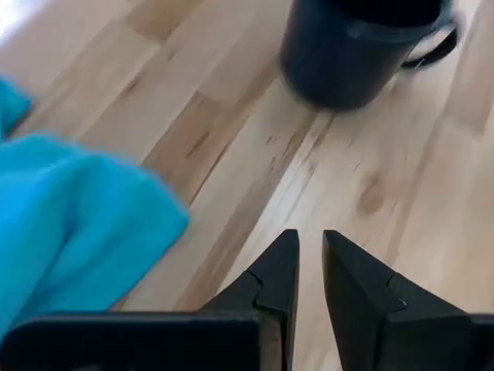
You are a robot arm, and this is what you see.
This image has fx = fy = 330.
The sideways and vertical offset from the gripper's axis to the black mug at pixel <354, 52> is 1.3 inches to the right and 2.5 inches up.
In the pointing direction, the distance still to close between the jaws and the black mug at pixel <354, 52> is 4.9 inches.
